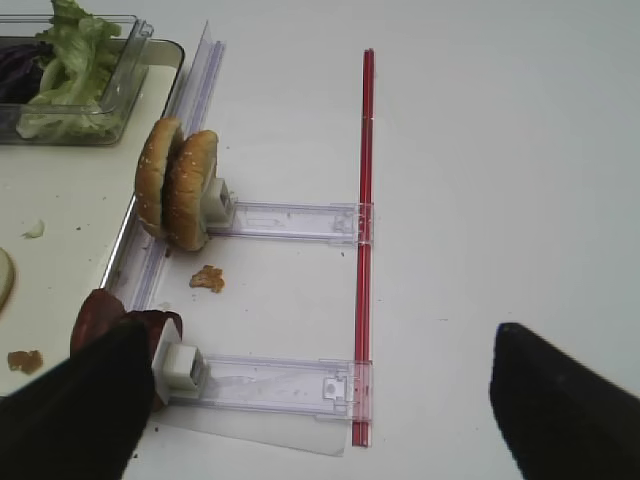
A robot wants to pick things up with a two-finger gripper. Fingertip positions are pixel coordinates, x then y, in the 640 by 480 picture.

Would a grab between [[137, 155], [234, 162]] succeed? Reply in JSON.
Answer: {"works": true}

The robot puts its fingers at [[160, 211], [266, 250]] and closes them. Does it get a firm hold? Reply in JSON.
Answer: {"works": false, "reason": "finger_hits_object"}

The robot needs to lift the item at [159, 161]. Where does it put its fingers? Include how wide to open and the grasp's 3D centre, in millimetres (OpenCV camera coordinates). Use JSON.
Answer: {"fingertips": [[134, 158], [233, 190]], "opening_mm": 81, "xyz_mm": [-99, -36, 348]}

